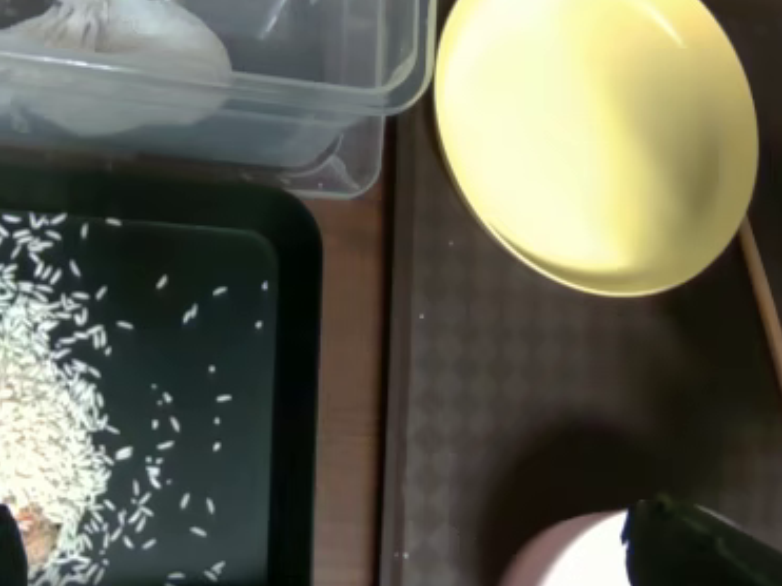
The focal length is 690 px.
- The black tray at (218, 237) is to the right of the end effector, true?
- no
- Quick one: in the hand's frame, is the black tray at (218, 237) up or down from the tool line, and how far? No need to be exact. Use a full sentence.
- The gripper's vertical error to the black tray at (218, 237), expressed in its own frame, is 4 cm down.
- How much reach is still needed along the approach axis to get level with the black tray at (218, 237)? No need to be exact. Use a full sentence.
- Projected onto the approach axis, the distance from the fingertips to the black tray at (218, 237) comes to 21 cm.
